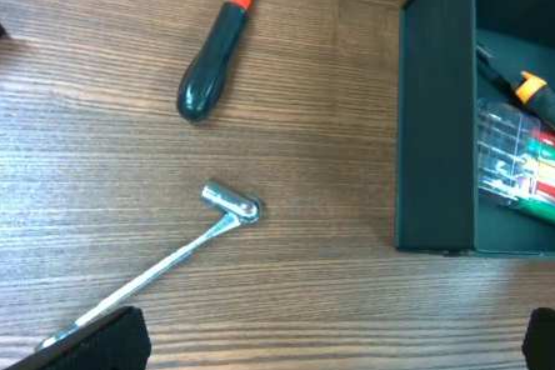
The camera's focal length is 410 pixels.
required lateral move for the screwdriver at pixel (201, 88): left
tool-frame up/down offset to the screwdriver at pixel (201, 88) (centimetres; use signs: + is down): -2.1
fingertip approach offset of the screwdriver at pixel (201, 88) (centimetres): 15.6
